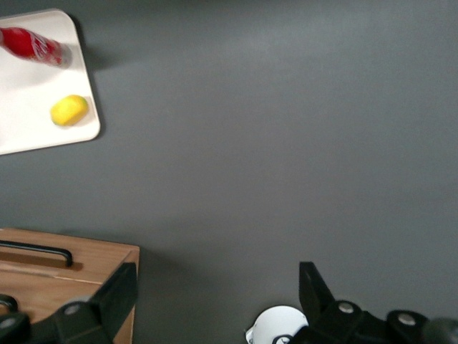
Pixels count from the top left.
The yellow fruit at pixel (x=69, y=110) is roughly 5 centimeters across.
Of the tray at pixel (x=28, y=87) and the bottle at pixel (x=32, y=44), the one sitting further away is the tray.
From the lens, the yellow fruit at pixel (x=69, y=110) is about 56 centimeters away.
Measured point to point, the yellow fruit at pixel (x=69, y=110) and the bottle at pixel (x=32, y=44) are 13 centimeters apart.
